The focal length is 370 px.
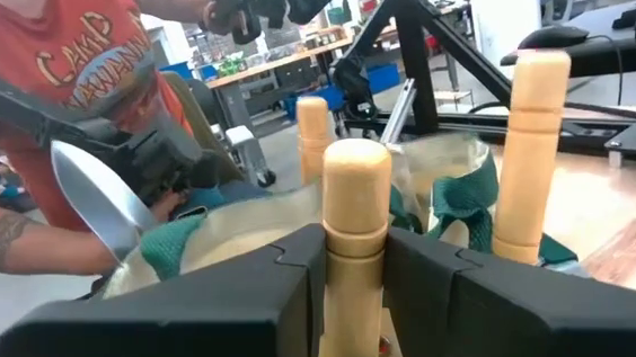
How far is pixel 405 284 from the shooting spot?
84mm

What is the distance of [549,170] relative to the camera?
13.6 cm

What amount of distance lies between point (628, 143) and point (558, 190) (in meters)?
0.095

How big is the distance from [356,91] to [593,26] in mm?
519

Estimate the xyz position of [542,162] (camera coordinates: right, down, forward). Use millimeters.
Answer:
(83, -6, 134)

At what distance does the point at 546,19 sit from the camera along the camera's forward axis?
4.075 meters

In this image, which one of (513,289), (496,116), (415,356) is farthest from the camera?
(496,116)

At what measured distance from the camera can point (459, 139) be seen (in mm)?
189

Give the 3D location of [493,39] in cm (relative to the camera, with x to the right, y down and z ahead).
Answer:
(185.4, -146.6, 385.2)

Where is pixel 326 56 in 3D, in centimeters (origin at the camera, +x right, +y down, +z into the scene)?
(8.4, -119.6, 360.5)

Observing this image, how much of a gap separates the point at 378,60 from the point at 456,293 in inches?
155.78

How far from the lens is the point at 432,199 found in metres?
0.163

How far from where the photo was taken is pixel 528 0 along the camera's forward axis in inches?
143.03

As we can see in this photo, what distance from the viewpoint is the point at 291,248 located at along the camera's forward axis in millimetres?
76

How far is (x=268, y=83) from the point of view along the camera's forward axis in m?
3.505

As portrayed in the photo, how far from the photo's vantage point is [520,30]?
148.01 inches

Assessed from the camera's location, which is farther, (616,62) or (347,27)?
(347,27)

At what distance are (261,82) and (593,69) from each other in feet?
10.057

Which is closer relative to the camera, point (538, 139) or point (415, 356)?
point (415, 356)

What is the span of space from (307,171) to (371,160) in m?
0.120

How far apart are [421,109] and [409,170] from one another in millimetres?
493

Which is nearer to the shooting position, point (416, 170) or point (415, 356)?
point (415, 356)

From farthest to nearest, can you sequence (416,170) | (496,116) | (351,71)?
(351,71) > (496,116) > (416,170)
